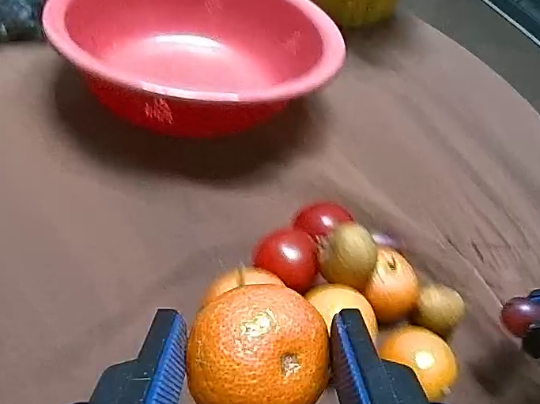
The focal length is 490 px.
Question: Before I do anything, I need to know how wide the brown fruit at column 349, row 252 is.
Answer: Around 2.6 cm, I'd say.

Question: I need the actual distance from the red bowl at column 186, row 49 to the brown fruit at column 349, row 252, not the on-screen one.
Answer: 23.2 cm

Question: Order the brown fruit at column 349, row 252 and the red bowl at column 186, row 49 by distance to the camera: which is closest?
Answer: It's the brown fruit.

